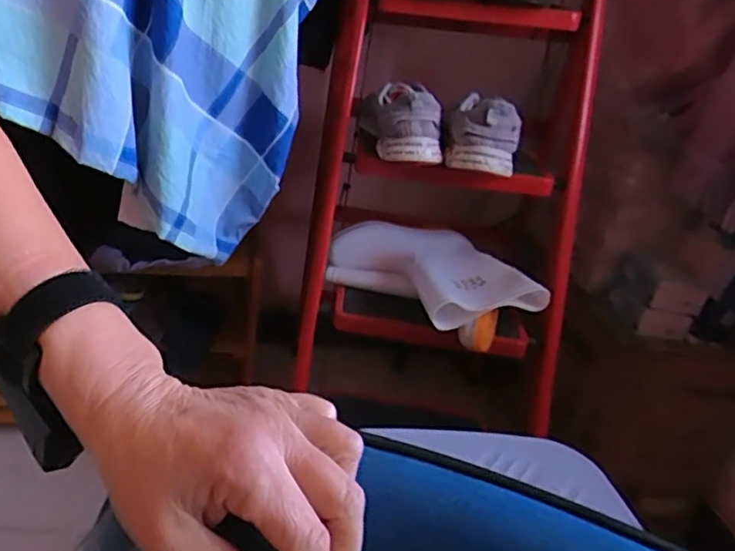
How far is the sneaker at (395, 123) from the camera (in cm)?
98.8
